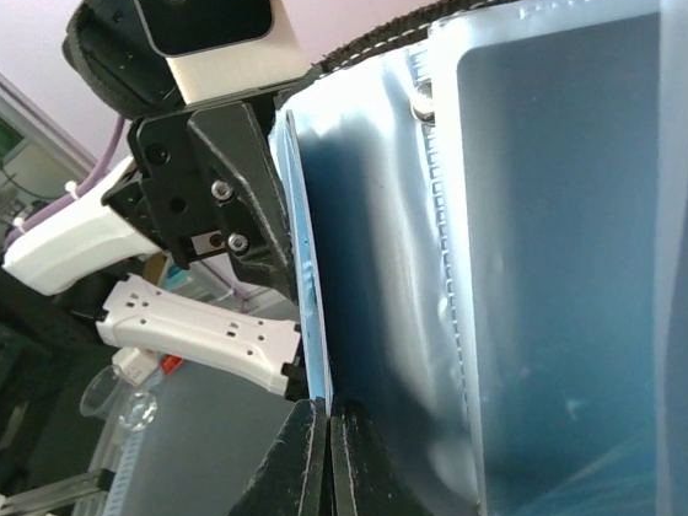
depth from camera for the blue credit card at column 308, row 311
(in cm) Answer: around 10.2 cm
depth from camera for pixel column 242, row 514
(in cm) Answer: around 5.5 cm
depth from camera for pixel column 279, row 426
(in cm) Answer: around 63.3 cm
